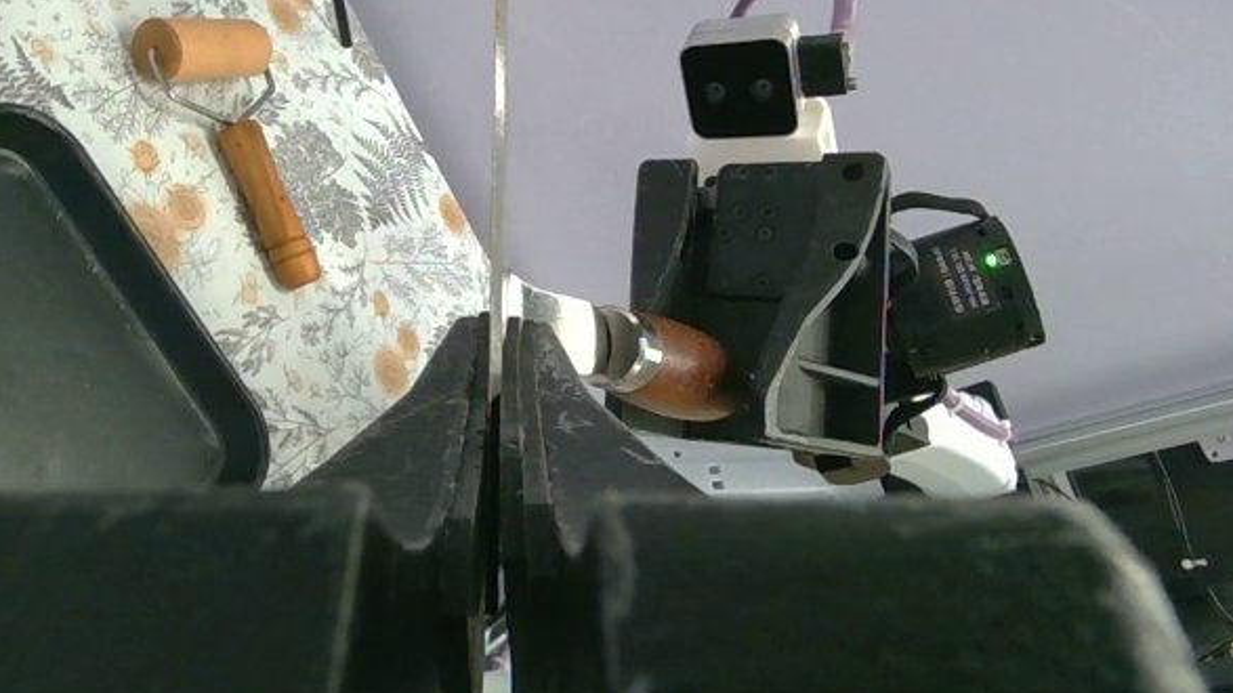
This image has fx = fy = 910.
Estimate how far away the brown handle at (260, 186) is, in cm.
60.7
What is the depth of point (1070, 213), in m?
0.757
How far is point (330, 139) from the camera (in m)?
0.729
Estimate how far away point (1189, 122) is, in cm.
70.9
